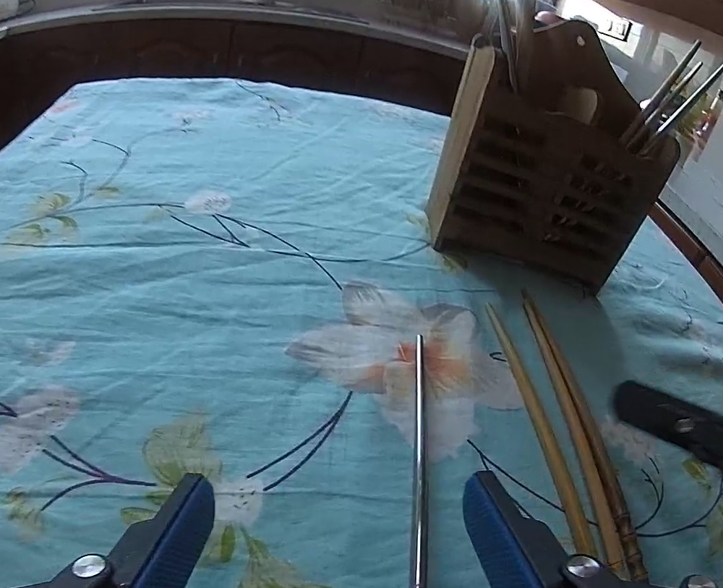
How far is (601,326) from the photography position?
283 mm

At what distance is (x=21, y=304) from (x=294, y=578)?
0.18 m

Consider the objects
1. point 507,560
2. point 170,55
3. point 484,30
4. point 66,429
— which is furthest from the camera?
point 484,30

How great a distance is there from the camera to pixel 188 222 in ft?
0.84

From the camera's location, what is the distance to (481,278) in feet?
0.93

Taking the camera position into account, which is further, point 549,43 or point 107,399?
point 549,43

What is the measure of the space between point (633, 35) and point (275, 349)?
1.74 metres

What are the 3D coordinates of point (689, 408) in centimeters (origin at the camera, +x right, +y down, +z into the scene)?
(12.9, 3.8, 13.6)

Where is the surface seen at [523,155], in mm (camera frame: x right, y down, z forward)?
(100, -88, 255)

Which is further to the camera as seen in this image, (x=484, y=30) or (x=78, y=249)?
(x=484, y=30)

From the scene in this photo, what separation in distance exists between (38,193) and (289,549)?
0.29m

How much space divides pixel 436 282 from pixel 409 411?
0.331ft

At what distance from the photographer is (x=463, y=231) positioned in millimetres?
293

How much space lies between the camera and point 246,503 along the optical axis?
13.7 centimetres

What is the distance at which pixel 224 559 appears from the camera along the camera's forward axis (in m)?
0.12

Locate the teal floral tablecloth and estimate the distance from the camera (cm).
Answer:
(67, 322), 17.6 cm

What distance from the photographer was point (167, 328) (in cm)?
18.9

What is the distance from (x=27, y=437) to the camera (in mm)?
128
